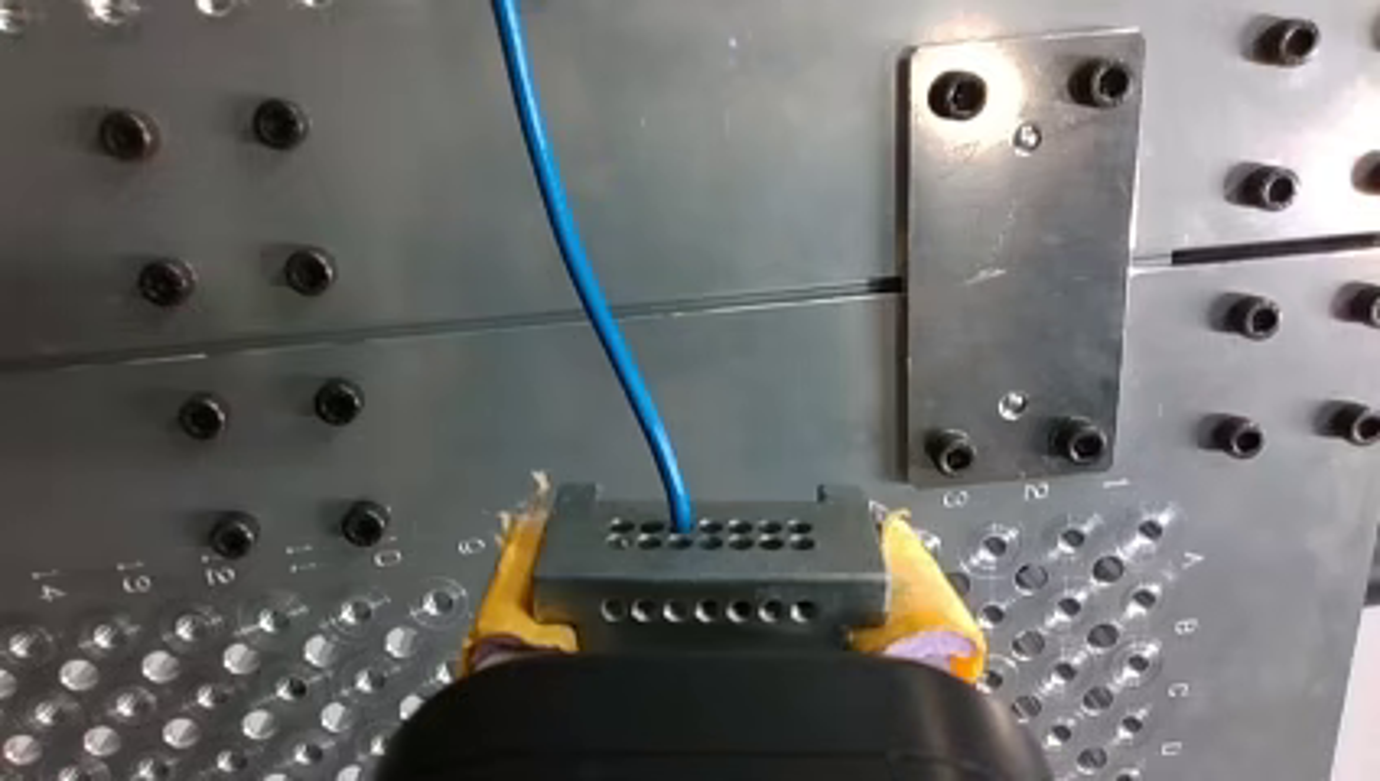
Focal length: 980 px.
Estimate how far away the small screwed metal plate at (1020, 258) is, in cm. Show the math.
True size ≈ 5.2 cm
Edges: (899, 258), (1131, 258)
Size in pixels = 1131 - 899 = 232 px
Depth = focal length × true size / size in pixels = 980 × 5.2 / 232 = 22.0 cm
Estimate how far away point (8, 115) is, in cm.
19.8
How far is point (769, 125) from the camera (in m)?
0.21
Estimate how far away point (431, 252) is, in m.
0.21
